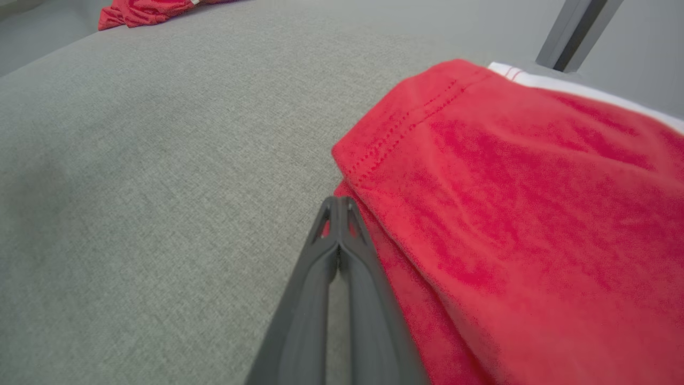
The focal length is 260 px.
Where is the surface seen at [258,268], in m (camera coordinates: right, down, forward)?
(-0.038, 0.037, 0.122)

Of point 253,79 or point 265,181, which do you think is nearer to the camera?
point 265,181

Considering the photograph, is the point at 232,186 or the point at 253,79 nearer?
the point at 232,186

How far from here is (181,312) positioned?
11.5cm

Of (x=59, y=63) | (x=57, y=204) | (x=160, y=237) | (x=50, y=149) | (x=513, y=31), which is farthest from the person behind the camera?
(x=513, y=31)

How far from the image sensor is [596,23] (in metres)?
0.395

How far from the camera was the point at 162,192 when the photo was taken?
15.4cm

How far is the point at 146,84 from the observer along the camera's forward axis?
0.756 feet

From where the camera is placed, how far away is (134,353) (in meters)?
0.107

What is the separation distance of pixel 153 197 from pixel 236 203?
0.175 feet

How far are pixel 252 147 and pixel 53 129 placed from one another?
18.3cm

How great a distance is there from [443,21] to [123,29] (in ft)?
1.804

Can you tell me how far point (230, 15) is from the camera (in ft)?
1.129

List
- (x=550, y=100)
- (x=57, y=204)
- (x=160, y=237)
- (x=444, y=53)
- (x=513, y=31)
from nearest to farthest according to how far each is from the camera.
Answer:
(x=550, y=100)
(x=160, y=237)
(x=57, y=204)
(x=444, y=53)
(x=513, y=31)

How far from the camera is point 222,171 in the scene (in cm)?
15.9

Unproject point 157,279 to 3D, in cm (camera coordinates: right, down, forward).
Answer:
(-8.8, 4.4, 12.4)

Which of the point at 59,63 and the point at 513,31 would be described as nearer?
the point at 59,63

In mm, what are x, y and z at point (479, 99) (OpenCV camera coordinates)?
(56, -36, 106)

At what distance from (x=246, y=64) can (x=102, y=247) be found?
0.184m

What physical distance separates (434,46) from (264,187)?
0.776ft

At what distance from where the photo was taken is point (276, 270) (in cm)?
12.1

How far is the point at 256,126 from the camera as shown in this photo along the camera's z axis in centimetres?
18.3

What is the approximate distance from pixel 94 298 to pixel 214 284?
62 mm
